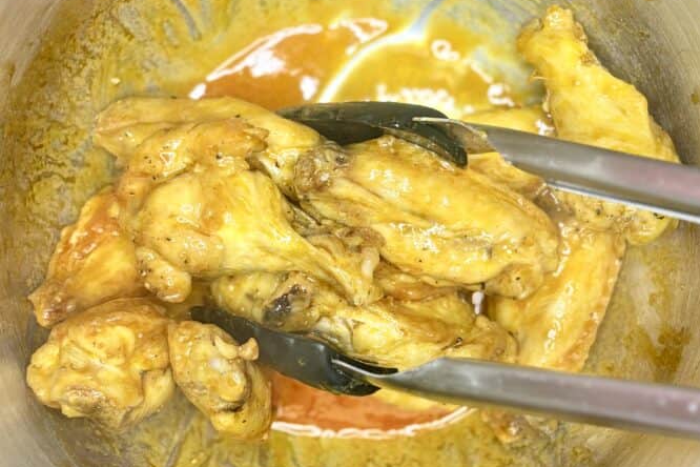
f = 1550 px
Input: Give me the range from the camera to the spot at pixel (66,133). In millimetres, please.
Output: Approximately 397 mm.
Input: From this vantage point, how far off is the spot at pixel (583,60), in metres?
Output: Approximately 0.398 m.
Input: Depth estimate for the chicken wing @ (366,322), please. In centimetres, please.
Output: Approximately 38.2 cm.
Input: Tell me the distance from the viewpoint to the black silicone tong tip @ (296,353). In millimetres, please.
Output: Approximately 386 mm.
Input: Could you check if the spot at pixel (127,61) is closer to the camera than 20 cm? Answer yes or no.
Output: No.
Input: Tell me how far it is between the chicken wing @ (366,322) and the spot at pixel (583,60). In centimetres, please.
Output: Approximately 8.8 cm.
